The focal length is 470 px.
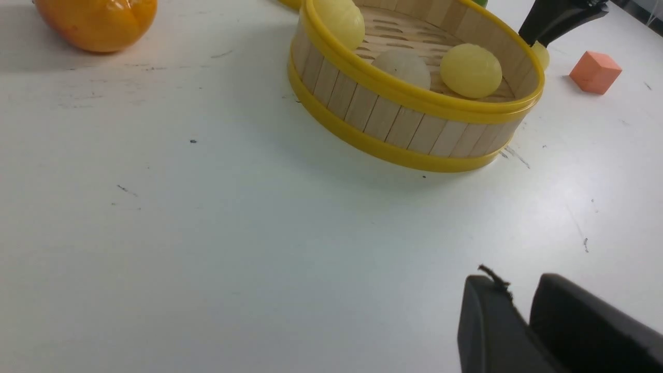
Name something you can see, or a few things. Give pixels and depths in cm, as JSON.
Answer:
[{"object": "basket", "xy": [415, 99], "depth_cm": 33.6}]

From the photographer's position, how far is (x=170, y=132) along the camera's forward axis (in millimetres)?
329

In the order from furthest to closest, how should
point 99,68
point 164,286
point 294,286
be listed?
point 99,68
point 294,286
point 164,286

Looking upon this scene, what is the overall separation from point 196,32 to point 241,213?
213 mm

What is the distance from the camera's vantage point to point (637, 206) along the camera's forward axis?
434mm

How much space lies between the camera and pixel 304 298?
26.9 centimetres

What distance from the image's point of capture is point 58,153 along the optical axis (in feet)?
0.953

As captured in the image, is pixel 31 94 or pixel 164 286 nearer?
pixel 164 286

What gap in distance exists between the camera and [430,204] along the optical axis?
0.355 m

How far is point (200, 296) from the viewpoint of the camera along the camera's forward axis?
25.2cm

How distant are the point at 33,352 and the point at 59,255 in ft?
0.174

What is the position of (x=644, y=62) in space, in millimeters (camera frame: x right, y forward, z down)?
(472, 714, -198)

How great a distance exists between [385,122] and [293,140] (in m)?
0.072

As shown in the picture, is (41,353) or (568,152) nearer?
(41,353)

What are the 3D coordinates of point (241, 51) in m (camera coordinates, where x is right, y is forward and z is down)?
(-0.084, 0.424, -0.127)

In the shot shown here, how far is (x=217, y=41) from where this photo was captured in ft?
1.390

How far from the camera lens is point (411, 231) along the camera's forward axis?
33.0cm

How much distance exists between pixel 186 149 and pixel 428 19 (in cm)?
31.3
